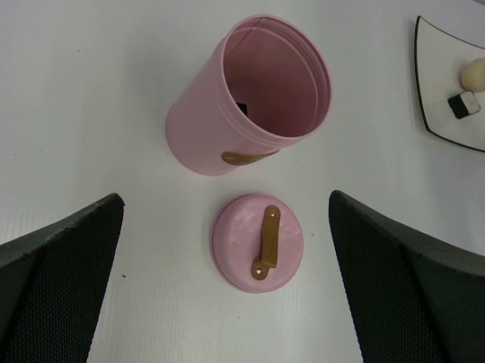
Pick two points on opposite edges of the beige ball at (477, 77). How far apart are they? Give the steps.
True size: about 5.9 cm
Edges: (477, 58), (477, 91)
Size in the image = 91 - 58 = 33 px
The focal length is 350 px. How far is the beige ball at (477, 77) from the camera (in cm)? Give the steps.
Depth = focal length * true size / size in the image = 350 * 5.9 / 33 = 62.6 cm
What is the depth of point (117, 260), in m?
0.340
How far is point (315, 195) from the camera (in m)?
0.452
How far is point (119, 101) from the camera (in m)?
0.377
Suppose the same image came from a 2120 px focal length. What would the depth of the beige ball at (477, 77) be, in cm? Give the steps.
Depth = focal length * true size / size in the image = 2120 * 5.9 / 33 = 379.0 cm
